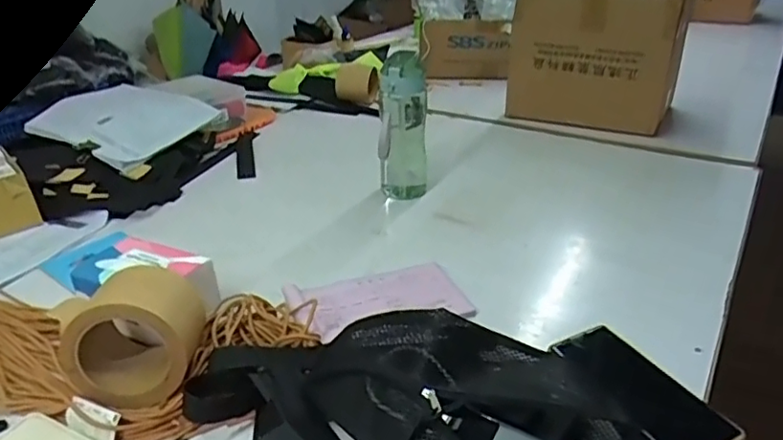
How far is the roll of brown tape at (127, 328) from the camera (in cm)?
53.7
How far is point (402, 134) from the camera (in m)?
0.844
